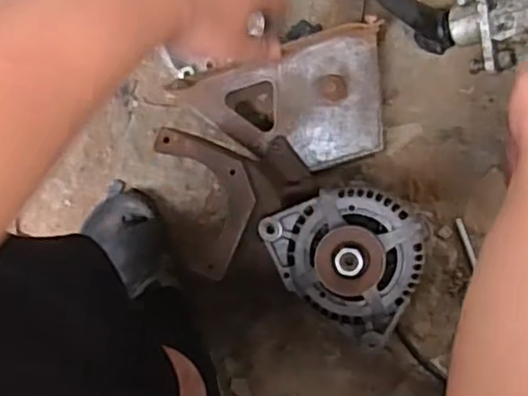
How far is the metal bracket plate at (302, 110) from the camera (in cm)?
72.8
